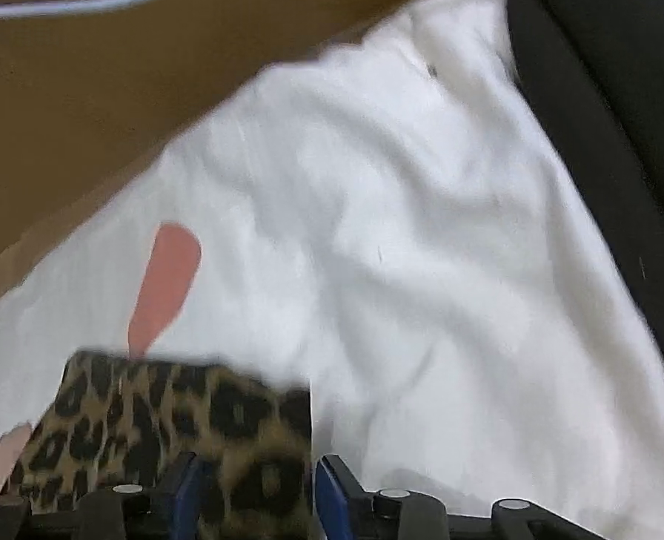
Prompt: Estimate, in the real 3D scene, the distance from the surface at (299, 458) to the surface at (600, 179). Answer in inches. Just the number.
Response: 5

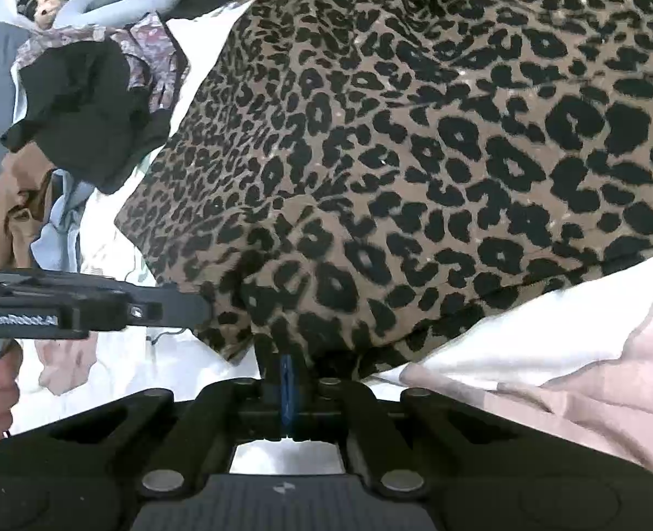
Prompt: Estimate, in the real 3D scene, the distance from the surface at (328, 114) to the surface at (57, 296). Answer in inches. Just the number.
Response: 8

